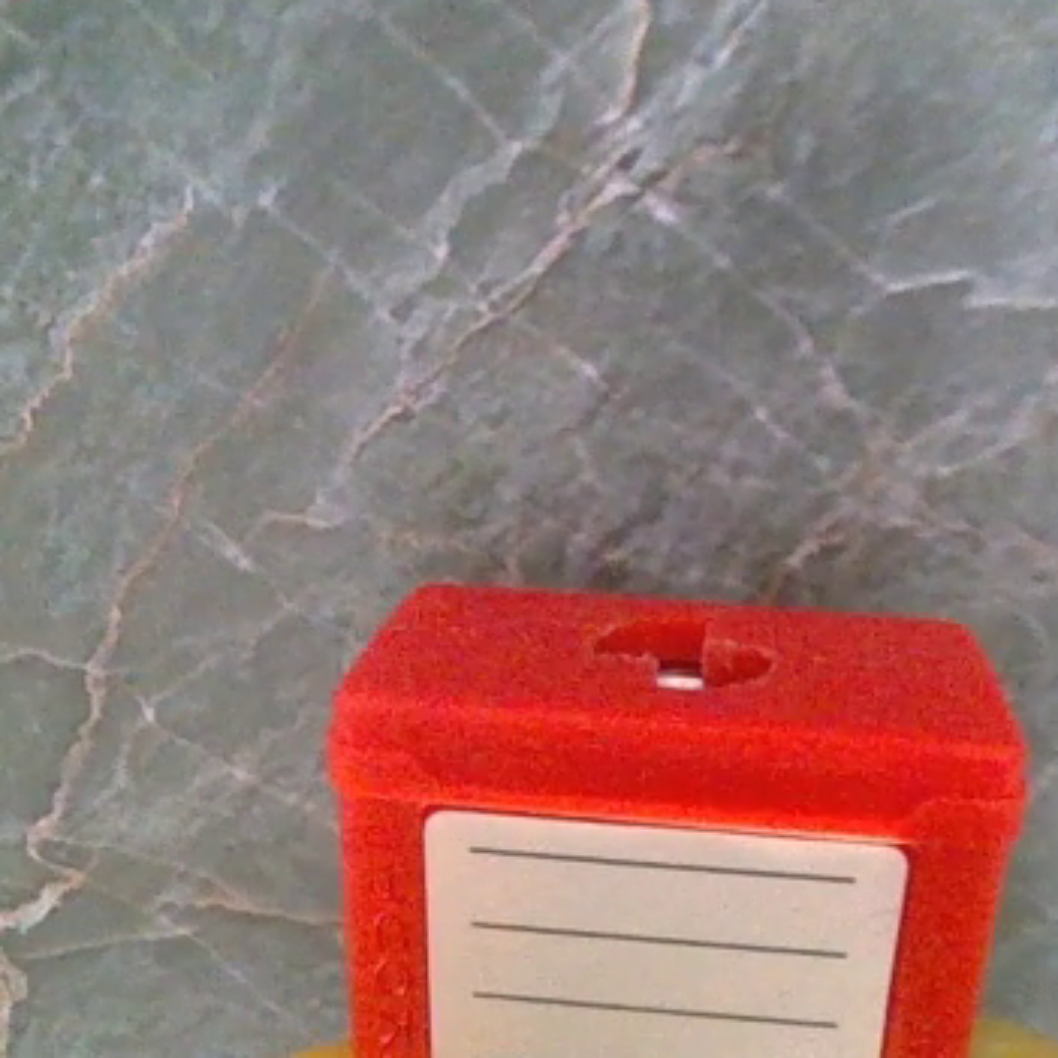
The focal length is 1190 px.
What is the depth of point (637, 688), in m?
0.073
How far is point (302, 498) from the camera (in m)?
0.092
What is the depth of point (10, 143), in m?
0.085
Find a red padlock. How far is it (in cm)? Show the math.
Pixel: (676, 917)
Opposite edges: (351, 940), (979, 991)
Size in pixels = √((979 - 351)² + (991 - 940)²) = 630 px
Real size ≈ 3.9 cm
Distance from the camera = focal length · real size / size in pixels = 1190 · 3.9 / 630 = 7.4 cm
